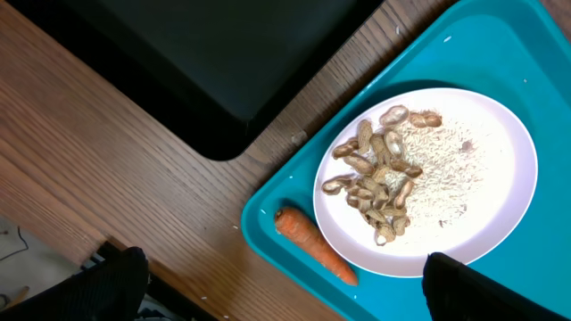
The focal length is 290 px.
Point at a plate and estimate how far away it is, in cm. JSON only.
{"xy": [460, 231], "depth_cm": 27.8}
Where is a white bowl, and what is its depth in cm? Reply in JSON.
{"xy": [391, 259], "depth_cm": 29.3}
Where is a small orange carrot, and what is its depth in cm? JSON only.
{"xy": [296, 227], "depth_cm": 26.3}
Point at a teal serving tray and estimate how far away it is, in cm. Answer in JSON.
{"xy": [492, 50], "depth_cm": 22.1}
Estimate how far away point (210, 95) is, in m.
0.245
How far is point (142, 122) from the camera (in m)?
0.262
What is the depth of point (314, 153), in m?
0.263
